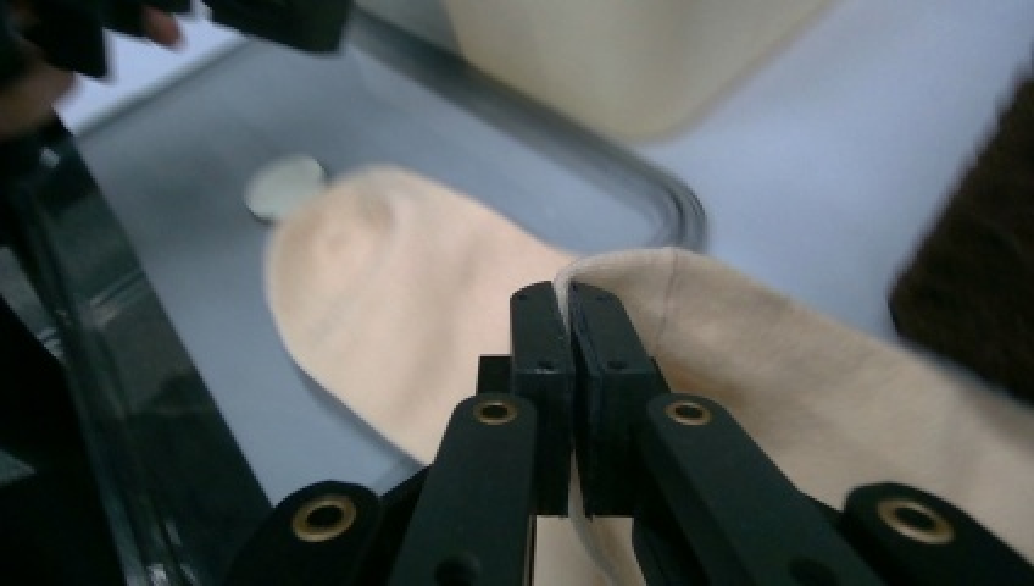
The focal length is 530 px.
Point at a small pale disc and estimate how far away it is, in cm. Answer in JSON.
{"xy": [286, 186], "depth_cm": 22.6}
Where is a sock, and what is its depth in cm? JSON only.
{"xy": [391, 282], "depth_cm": 17.0}
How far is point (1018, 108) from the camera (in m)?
0.092
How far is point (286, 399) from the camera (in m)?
0.170
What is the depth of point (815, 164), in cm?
18.6
